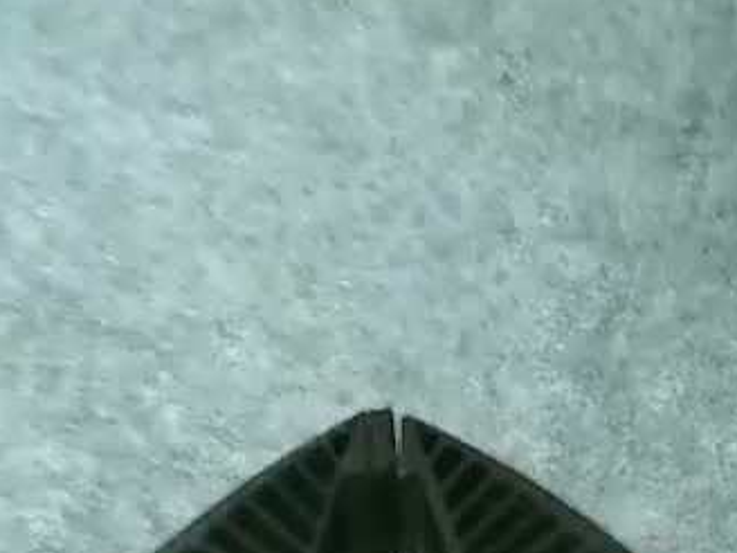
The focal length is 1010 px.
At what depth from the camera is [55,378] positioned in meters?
0.282

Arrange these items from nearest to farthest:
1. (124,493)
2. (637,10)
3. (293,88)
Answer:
(637,10)
(293,88)
(124,493)

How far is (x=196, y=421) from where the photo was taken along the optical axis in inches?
10.70

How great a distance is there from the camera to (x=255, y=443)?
26.8 cm

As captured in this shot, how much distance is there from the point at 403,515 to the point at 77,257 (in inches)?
6.97

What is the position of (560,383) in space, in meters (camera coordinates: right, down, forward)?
(0.047, 0.026, 0.244)

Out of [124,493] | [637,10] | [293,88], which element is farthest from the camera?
[124,493]

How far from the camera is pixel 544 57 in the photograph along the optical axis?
0.779 feet

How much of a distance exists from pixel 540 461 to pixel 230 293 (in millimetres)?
90

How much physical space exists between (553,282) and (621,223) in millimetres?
21

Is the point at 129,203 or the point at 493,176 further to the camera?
the point at 129,203

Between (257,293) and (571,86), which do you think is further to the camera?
(257,293)

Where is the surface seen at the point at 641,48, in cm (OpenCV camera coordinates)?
(6.4, -5.3, 23.1)

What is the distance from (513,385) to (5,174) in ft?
0.478

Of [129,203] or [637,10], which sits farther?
[129,203]

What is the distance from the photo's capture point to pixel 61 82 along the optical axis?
27.3 centimetres

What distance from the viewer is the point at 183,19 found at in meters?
0.262

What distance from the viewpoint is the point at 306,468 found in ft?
0.400

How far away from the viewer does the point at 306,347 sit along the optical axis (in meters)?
0.262

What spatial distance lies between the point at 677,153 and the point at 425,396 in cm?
8.5

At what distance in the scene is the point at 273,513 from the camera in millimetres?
113

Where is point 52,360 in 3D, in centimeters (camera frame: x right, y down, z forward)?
(-8.4, 2.3, 28.1)

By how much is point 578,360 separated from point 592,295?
0.64 inches
